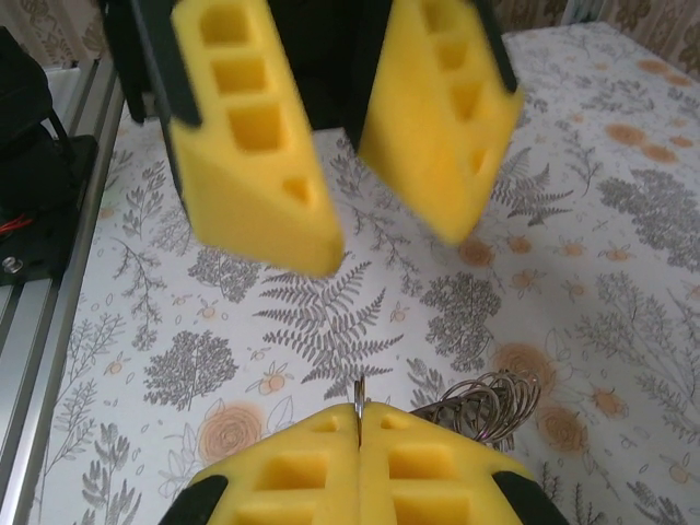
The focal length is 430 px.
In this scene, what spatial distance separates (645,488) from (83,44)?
2.557 feet

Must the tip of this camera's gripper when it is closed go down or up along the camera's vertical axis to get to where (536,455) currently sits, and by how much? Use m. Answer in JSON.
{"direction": "down", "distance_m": 0.080}

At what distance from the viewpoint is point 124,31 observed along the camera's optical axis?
0.365 ft

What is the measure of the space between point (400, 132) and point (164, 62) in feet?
0.204

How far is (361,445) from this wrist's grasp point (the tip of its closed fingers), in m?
0.023

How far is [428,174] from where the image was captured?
0.110m

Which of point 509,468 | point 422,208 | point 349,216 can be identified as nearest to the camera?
point 509,468

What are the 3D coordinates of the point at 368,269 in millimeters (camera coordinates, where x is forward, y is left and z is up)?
(347, -12, -6)

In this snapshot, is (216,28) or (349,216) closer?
(216,28)

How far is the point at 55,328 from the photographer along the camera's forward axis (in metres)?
0.319

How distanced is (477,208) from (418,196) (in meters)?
0.023

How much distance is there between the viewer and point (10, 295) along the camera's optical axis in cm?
34.0

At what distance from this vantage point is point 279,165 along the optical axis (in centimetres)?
8.2

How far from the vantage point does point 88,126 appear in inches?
19.56

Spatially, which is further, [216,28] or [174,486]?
[174,486]

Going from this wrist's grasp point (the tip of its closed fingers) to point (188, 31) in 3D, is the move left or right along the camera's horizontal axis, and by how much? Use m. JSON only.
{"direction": "left", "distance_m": 0.034}

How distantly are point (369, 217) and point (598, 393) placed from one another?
222 millimetres

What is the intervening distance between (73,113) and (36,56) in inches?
6.26

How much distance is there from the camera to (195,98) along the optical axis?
8.1cm

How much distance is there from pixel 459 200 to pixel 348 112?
69 millimetres

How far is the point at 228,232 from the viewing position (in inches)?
3.62

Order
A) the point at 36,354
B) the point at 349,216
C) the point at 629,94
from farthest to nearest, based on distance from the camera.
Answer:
1. the point at 629,94
2. the point at 349,216
3. the point at 36,354

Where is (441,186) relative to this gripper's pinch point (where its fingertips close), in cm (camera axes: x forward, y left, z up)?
(1.2, -2.0, 5.4)

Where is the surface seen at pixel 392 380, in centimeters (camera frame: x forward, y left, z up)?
(28.5, -2.6, -7.9)

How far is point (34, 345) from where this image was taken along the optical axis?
1.017 feet

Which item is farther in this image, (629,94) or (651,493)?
(629,94)

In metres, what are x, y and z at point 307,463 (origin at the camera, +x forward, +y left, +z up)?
(0.071, 0.008, -0.033)
